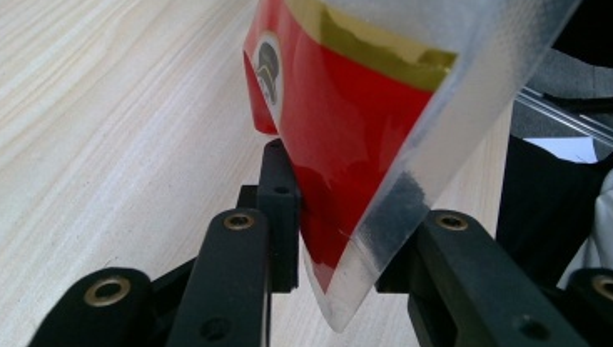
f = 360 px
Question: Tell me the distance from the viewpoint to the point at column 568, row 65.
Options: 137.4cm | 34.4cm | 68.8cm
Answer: 137.4cm

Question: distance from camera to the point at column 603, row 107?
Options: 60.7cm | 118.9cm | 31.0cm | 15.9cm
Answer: 118.9cm

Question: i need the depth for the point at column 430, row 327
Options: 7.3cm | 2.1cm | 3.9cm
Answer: 7.3cm

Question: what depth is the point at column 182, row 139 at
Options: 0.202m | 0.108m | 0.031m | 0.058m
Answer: 0.202m

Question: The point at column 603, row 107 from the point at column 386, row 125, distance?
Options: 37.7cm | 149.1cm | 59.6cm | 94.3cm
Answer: 149.1cm

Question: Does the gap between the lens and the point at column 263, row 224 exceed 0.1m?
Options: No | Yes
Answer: No

